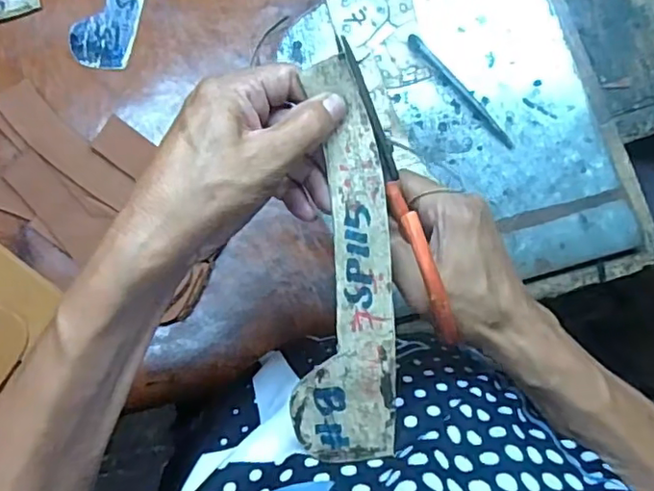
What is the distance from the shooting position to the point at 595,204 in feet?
1.67

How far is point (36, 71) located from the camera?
48.4 cm

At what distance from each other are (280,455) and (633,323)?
143.0 centimetres

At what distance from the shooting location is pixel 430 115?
1.691 feet

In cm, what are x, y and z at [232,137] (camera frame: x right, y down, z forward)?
(-4.4, -5.1, 26.9)

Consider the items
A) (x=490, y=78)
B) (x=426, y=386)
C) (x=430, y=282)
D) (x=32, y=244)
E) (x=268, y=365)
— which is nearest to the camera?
(x=430, y=282)

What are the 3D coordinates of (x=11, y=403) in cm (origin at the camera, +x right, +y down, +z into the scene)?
(-14.3, 7.1, 26.8)

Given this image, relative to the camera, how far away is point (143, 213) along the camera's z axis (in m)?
0.26

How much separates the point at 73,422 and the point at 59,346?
1.54 inches

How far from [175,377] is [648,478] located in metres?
0.32

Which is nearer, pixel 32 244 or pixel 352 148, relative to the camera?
pixel 352 148

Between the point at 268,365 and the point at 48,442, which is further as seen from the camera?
the point at 268,365

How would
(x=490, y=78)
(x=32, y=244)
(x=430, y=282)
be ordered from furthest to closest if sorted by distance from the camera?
(x=490, y=78), (x=32, y=244), (x=430, y=282)

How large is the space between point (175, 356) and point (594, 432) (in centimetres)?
29.8

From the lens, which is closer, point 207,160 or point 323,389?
point 207,160

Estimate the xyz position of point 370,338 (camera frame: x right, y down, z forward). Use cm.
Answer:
(2.3, 4.8, 31.3)

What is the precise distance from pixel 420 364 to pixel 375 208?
4.46 inches

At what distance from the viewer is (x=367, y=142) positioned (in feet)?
1.03

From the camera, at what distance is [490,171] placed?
1.680 ft

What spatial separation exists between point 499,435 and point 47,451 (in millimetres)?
220

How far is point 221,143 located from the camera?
26.7 centimetres

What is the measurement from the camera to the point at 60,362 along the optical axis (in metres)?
0.26

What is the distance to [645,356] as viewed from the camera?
1.51 metres
